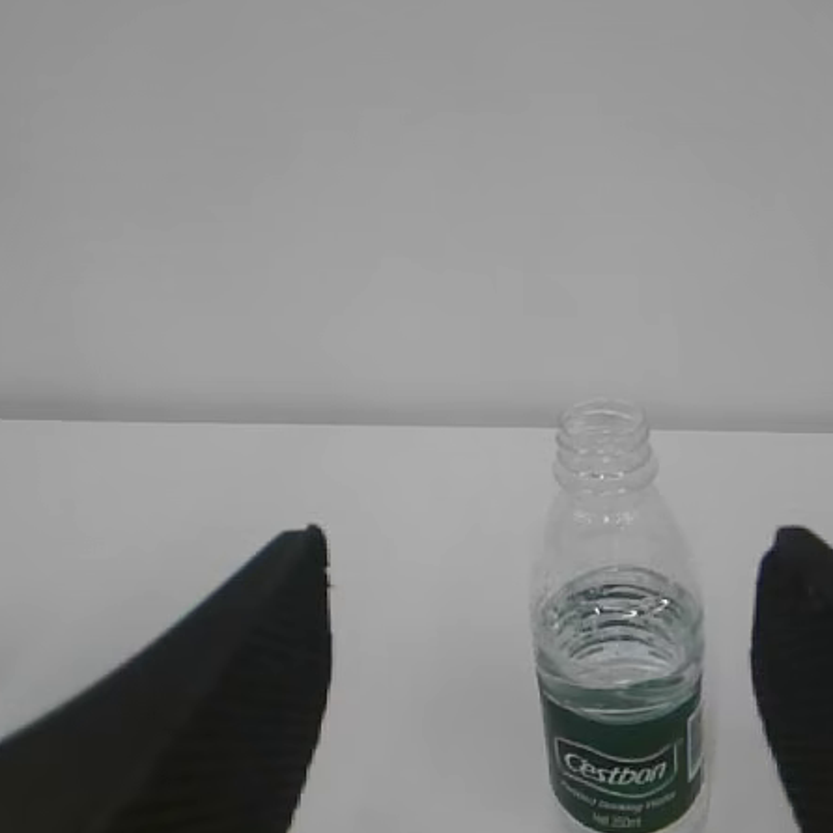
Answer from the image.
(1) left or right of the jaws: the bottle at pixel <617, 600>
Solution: The lateral correction needed for the bottle at pixel <617, 600> is to the right.
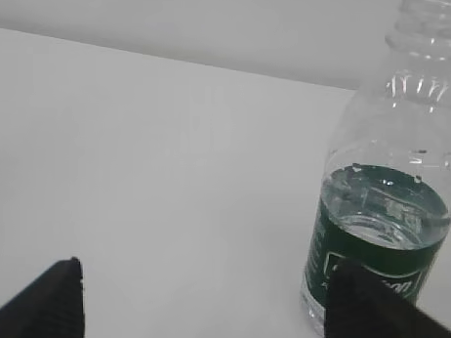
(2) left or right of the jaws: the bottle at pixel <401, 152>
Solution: The lateral correction needed for the bottle at pixel <401, 152> is to the right.
